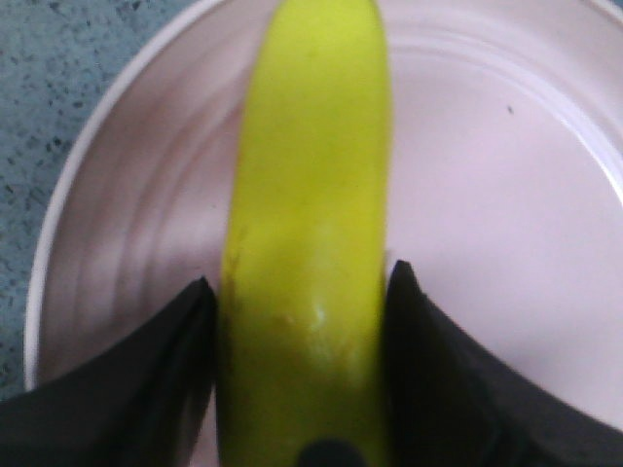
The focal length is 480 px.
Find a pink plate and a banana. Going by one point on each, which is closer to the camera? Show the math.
Pink plate: pixel (507, 195), depth ≈ 15.3 cm
Banana: pixel (307, 224), depth ≈ 10.8 cm
Compare the depths: 10.8 < 15.3
Closer: banana
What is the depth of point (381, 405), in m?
0.11
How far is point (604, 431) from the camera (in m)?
0.07
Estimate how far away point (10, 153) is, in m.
0.14
